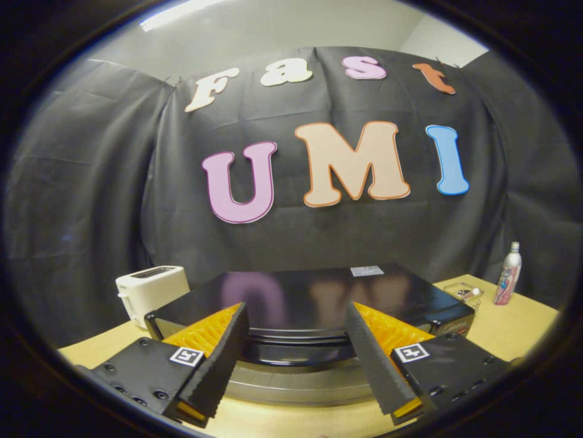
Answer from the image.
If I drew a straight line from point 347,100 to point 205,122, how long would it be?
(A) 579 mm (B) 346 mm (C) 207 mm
A
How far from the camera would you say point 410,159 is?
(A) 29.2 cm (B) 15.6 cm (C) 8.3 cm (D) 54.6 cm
D
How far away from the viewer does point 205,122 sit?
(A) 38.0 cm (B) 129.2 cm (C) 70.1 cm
C
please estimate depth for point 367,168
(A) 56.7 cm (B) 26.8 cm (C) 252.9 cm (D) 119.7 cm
A
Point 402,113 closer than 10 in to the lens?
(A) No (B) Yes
A
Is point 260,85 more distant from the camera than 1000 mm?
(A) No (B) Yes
A
